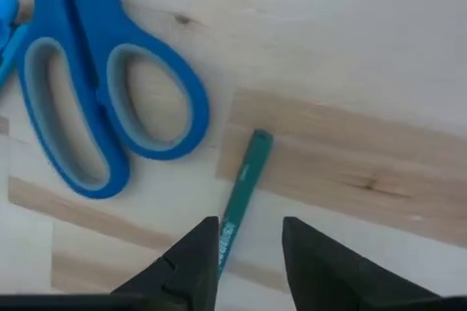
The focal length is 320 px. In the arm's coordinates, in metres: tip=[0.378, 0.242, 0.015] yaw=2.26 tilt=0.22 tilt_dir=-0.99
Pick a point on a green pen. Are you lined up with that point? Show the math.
Green pen: at (241, 192)
Spot straight below the gripper: (260, 201)
Offset right in the picture ≈ -0.007 m
Offset up in the picture ≈ 0.004 m
Picture right, in the arm's axes = (cos(yaw), sin(yaw)) = (cos(2.26), sin(2.26)) = (-0.636, 0.772)
Picture up, in the arm's axes = (-sin(yaw), cos(yaw)) = (-0.772, -0.636)
Move = offset right * picture right + offset up * picture up = -0.007 * (-0.636, 0.772) + 0.004 * (-0.772, -0.636) = (0.001, -0.008) m
Goal = tip + move = (0.378, 0.242) + (0.001, -0.008) = (0.379, 0.234) m
Distance to move = sqrt(0.001^2 + (-0.008)^2) = 0.008 m
Lined up (within 0.02 m)? 0.008 < 0.02, so yes
